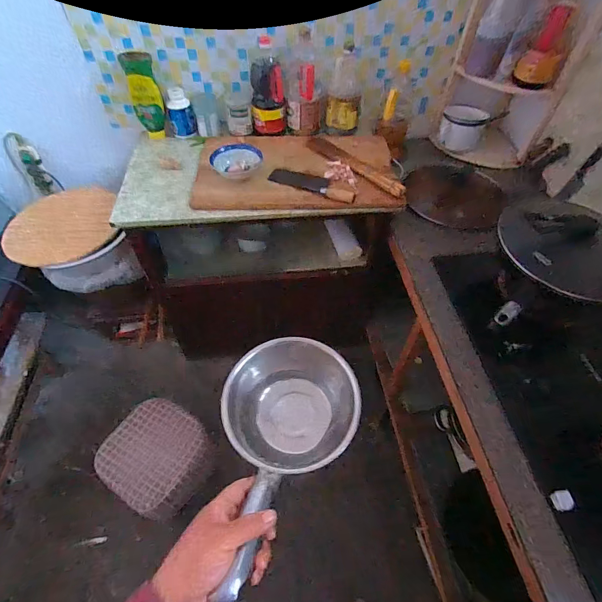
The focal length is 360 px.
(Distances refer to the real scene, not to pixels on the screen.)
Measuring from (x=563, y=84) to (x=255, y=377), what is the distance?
1.154 m

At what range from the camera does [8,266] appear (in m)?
1.258

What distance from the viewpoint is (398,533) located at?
1164 mm

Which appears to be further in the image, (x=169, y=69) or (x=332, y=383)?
(x=169, y=69)

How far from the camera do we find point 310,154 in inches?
42.09

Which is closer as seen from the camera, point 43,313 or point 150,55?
point 150,55

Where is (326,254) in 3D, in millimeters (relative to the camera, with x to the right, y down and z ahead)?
(89, -166, 1262)

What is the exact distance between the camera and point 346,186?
96.5 cm

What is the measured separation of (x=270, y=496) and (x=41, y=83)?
155.6 centimetres

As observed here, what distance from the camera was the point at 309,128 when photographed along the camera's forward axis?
3.776ft

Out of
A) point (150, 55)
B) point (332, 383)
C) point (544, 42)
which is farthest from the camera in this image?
point (150, 55)

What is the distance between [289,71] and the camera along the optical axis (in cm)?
107.6

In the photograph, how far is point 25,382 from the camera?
1.201m

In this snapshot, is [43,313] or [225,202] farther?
[43,313]

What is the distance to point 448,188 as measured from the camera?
41.47 inches

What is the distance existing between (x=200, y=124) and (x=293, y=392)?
3.312ft

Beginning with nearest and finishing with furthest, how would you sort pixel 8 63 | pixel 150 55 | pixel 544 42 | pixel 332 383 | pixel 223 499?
pixel 223 499 < pixel 332 383 < pixel 544 42 < pixel 150 55 < pixel 8 63

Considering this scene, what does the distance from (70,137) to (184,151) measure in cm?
51.2

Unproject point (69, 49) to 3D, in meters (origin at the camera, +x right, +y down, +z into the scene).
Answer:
(-0.780, -0.845, 1.194)

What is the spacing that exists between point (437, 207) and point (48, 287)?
132.5cm

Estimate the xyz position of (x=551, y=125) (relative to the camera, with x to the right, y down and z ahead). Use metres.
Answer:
(0.731, -0.514, 1.037)

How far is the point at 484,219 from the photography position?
0.985 m

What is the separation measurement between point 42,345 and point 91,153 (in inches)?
28.99
